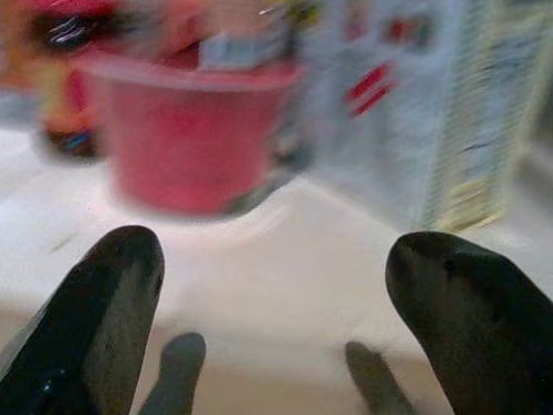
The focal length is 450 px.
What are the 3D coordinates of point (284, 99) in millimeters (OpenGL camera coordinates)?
(4, 59, -251)

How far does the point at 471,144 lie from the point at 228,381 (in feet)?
0.619

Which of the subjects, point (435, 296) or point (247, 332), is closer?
point (435, 296)

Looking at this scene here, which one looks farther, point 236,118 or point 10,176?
point 10,176

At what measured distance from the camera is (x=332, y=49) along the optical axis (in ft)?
0.928

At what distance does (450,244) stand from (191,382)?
103 millimetres

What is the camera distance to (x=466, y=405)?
8.0cm

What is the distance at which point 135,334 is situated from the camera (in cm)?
8.1

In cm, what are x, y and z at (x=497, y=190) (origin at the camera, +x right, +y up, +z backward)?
(13.9, 1.0, -29.3)

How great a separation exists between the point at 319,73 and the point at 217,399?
218mm

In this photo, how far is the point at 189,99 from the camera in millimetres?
216

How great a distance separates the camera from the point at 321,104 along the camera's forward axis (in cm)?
30.5

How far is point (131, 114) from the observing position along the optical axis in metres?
0.225

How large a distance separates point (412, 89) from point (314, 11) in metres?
0.087

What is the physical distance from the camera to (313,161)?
12.98 inches

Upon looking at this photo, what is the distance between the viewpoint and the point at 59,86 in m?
0.283

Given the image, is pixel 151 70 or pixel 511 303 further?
pixel 151 70

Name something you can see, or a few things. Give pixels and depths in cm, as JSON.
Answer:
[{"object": "red bowl", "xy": [186, 126], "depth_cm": 22.4}, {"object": "milk carton", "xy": [425, 76], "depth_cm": 23.7}]
